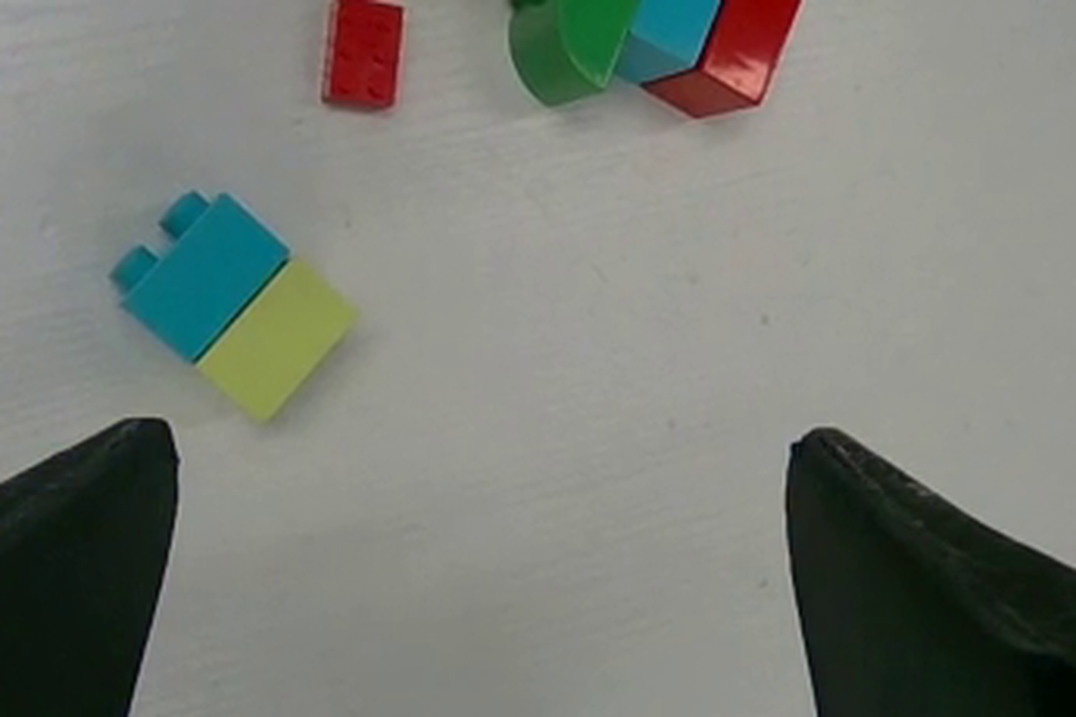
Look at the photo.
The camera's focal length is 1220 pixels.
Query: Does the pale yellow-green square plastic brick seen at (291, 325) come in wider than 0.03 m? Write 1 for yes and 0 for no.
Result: 0
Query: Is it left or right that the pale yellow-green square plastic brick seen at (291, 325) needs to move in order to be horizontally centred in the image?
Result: Right
